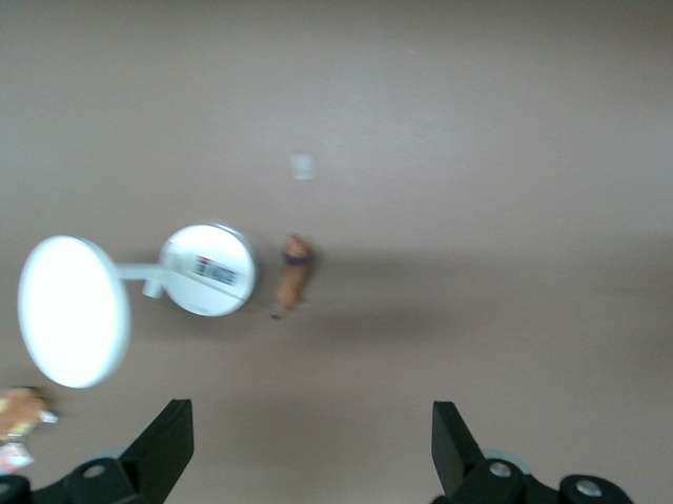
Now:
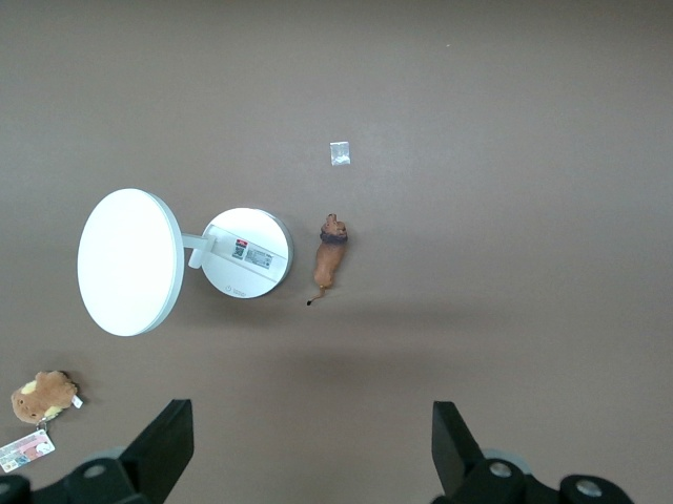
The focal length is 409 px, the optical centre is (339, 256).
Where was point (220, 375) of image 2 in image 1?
[191, 387]
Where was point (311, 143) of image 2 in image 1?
[273, 155]
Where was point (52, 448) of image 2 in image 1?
[30, 461]
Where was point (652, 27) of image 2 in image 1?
[623, 32]
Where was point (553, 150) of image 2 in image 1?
[520, 161]
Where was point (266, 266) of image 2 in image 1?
[230, 282]
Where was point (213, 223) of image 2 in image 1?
[172, 241]
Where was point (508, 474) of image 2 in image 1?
on the gripper
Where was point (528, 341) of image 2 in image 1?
[493, 351]
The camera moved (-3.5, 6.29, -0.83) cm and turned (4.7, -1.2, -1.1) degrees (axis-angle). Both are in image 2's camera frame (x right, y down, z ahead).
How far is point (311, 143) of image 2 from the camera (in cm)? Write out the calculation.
Match in image 1: (273, 155)
Lens distortion: small
With the camera's turn undone = (273, 155) rotated by (-4.7, 1.2, 1.1) degrees = (284, 189)
Disparity in y = 189 − 143 = 46 px
Pixels from centre = 189 − 256 = -67 px
Depth = (focal length × move down − pixels from centre × move ahead) ÷ disparity = (409 × 6.29 − (-67) × (-0.83)) ÷ 46 = (2572.61 − 55.61) ÷ 46 = 2517 ÷ 46 = 54.7 cm
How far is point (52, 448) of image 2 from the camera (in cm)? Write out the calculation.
Match in image 1: (30, 461)
Lens distortion: small
With the camera's turn undone = (30, 461) rotated by (-4.7, 1.2, 1.1) degrees = (25, 495)
Disparity in y = 495 − 448 = 47 px
Pixels from centre = 495 − 256 = 239 px
Depth = (focal length × move down − pixels from centre × move ahead) ÷ disparity = (409 × 6.29 − 239 × (-0.83)) ÷ 47 = (2572.61 − (-198.37)) ÷ 47 = 2770.98 ÷ 47 = 59.0 cm
